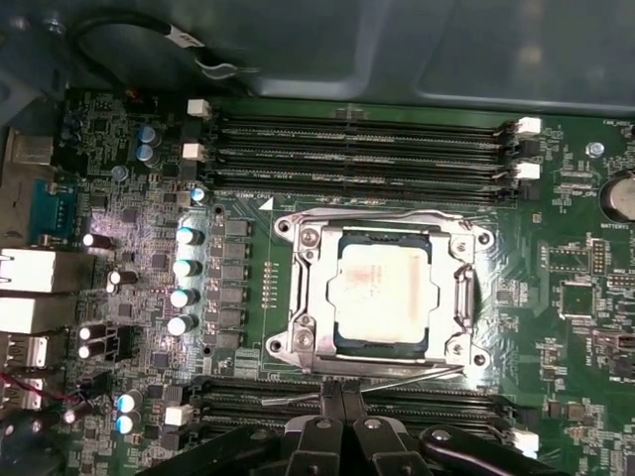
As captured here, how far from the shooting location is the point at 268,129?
0.190 meters

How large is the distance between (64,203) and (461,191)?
189 millimetres

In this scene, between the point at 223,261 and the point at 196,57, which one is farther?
the point at 223,261

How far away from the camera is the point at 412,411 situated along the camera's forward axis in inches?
7.00

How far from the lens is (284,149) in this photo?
188 mm

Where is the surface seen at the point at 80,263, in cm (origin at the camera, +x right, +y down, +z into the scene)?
(-10.8, 0.9, 17.9)

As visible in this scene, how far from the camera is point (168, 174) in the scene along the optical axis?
191mm

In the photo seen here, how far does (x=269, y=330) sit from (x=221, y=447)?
8.6 centimetres

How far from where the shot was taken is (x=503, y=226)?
0.187 m

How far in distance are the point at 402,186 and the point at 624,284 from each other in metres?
0.115

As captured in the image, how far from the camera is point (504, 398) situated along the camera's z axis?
0.177 m

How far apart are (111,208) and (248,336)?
0.091m

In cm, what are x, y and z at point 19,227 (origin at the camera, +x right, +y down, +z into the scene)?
(-13.2, -0.7, 17.2)

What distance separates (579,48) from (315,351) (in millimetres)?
159

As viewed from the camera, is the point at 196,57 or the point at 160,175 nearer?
the point at 196,57

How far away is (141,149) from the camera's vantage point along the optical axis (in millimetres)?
184

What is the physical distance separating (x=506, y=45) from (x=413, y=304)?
10.9 centimetres

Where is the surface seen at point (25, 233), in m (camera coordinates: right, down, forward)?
(-0.131, -0.005, 0.176)

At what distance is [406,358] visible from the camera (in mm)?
179

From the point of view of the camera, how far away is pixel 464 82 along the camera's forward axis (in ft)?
0.562
